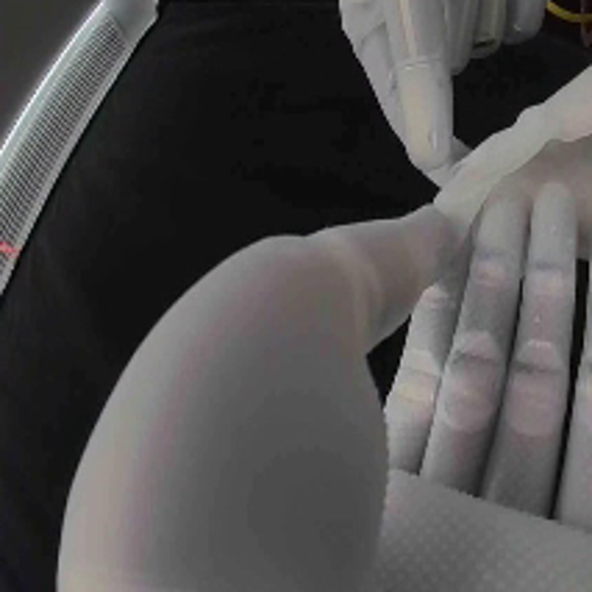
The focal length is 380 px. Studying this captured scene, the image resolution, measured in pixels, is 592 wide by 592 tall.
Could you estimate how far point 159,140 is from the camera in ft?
3.51

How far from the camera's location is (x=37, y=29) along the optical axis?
105.2 cm

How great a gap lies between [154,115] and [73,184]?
1.157 feet

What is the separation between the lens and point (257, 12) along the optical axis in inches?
44.44

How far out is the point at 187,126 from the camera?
3.419ft

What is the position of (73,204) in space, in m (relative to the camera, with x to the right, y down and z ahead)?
(-0.743, -0.241, 1.138)

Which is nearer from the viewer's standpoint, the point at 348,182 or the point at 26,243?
the point at 348,182

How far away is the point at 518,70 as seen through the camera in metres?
0.72

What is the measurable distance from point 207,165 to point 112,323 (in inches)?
15.75

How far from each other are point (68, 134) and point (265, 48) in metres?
0.80

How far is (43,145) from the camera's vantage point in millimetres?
1172

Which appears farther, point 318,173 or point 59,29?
point 59,29

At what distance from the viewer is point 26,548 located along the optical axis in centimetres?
77.9

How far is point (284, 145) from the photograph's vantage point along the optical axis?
2.862 ft

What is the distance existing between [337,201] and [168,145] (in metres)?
0.57

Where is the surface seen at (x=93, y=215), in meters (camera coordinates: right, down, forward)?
(-0.627, -0.196, 1.074)

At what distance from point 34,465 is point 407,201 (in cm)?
105.8

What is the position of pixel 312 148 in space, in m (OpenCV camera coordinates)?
(0.035, -0.269, 0.840)

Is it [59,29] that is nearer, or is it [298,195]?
[298,195]

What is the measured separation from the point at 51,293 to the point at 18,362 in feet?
0.67

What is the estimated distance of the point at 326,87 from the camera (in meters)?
0.89
